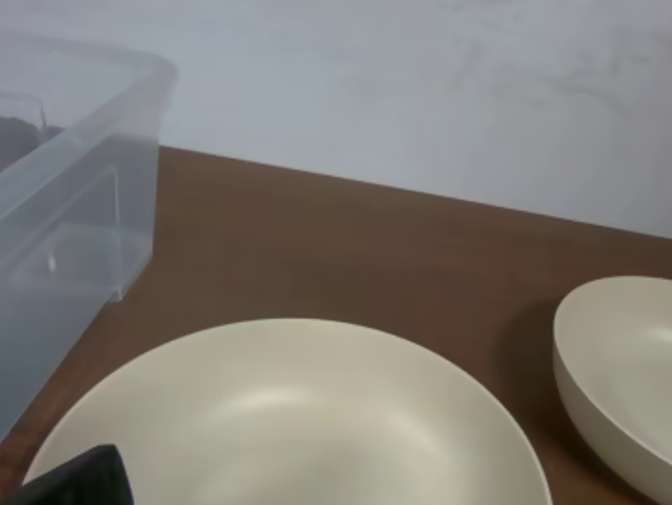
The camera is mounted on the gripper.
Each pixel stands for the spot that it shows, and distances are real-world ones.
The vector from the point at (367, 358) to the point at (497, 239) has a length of 26.8 cm.
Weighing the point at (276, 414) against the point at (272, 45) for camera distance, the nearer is the point at (276, 414).
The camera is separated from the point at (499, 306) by 45.2 cm.
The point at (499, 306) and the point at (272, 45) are 32.8 cm apart.
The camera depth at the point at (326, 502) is 29.1 cm.
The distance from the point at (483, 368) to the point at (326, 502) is 14.5 cm.
